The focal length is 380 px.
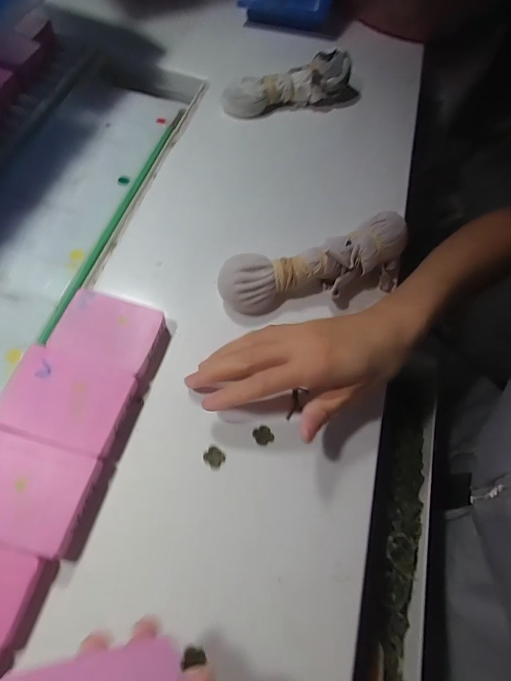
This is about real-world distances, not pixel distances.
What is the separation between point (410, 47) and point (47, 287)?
0.548 metres

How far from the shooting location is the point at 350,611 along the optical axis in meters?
0.238

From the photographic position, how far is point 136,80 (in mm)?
438

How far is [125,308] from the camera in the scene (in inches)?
11.24

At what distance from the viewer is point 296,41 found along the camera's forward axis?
50.4cm

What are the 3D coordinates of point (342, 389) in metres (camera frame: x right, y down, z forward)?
(0.058, 0.033, 0.253)

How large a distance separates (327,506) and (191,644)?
0.115 m

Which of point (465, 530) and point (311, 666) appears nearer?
point (311, 666)

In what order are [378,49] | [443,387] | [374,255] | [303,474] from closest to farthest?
1. [303,474]
2. [374,255]
3. [443,387]
4. [378,49]

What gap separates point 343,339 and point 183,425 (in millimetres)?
130

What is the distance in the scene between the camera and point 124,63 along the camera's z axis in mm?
449

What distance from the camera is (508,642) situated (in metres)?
0.290

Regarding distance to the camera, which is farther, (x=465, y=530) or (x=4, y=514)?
(x=465, y=530)

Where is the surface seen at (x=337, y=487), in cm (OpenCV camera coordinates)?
(5.9, 10.5, 26.9)

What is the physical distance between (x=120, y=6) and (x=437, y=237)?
638 mm

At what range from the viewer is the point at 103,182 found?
357 millimetres

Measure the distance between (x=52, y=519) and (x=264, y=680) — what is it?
155mm

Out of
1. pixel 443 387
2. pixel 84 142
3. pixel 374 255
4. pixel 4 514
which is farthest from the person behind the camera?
pixel 443 387

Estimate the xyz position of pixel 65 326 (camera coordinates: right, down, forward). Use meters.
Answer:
(-0.138, -0.011, 0.275)

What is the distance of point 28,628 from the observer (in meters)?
0.213

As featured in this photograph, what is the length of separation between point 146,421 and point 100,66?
0.426 meters

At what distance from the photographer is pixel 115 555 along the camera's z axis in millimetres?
234

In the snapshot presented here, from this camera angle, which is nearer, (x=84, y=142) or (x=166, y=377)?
(x=166, y=377)
